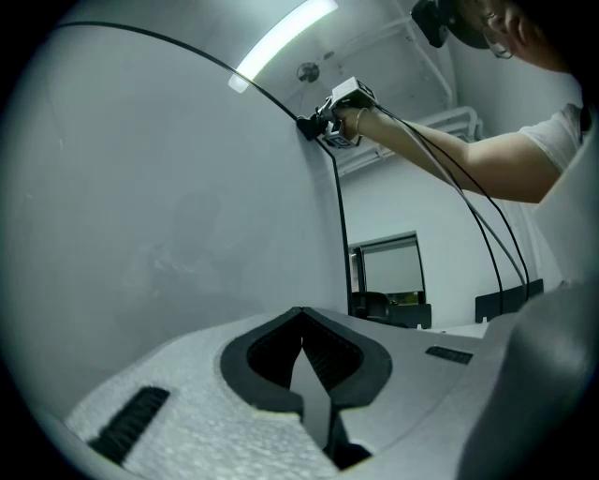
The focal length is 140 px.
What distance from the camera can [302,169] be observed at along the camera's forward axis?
28.3 centimetres

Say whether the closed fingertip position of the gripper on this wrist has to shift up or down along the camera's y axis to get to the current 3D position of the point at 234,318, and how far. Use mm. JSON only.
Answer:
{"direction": "down", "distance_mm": 27}

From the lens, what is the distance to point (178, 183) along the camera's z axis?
0.109 meters

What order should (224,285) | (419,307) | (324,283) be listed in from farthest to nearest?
1. (419,307)
2. (324,283)
3. (224,285)

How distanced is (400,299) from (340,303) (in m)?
1.646

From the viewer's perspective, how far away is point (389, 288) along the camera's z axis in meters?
1.488

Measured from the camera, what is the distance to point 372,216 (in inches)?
66.00

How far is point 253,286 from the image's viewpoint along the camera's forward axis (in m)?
0.150

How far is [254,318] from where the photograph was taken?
0.142m

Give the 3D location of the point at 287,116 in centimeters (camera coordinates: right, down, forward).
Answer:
(-3.0, -31.4, 29.1)

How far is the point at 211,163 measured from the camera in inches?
5.44

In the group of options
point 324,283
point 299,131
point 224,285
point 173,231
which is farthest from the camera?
point 299,131

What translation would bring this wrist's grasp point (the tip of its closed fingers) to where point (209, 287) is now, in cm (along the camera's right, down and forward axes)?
(-9.3, -0.9, 0.6)

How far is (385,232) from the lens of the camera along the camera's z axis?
1.531 metres

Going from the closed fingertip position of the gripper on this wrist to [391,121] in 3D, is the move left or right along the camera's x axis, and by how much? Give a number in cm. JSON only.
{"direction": "right", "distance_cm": 16.9}

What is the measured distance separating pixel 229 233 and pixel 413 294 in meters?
1.902

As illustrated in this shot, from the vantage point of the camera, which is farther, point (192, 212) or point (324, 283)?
point (324, 283)

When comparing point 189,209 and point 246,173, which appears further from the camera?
point 246,173

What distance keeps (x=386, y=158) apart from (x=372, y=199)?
2.110ft

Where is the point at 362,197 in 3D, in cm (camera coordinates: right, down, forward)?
(86.7, -58.8, 180.3)

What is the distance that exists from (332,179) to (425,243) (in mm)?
1502

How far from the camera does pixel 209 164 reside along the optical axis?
0.447 ft

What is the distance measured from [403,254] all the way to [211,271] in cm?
188.0

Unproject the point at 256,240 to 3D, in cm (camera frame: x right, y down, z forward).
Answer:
(-5.2, 0.1, 16.7)

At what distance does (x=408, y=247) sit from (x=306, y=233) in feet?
5.698

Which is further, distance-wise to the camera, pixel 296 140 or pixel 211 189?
pixel 296 140

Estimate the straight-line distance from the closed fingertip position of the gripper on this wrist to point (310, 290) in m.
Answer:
0.114
